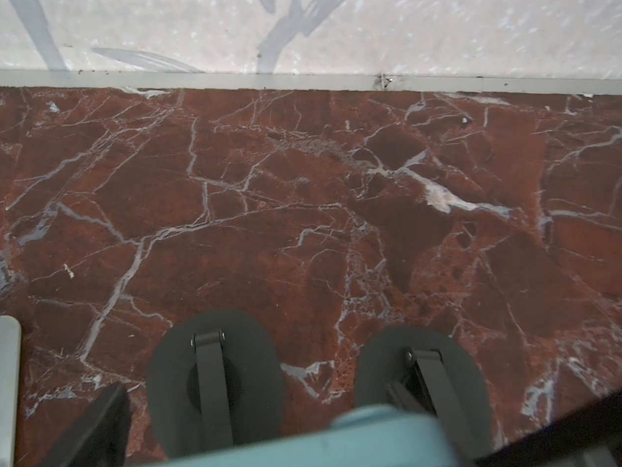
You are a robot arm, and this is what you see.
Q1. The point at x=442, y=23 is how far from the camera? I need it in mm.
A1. Approximately 303 mm

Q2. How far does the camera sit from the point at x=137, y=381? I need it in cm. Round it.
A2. Approximately 20 cm

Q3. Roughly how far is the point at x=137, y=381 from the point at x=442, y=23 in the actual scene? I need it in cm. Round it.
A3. Approximately 35 cm

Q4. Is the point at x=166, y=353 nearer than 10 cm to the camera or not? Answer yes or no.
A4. No

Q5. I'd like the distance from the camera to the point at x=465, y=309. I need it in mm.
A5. Approximately 251 mm

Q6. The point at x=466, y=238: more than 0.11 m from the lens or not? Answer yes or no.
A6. Yes

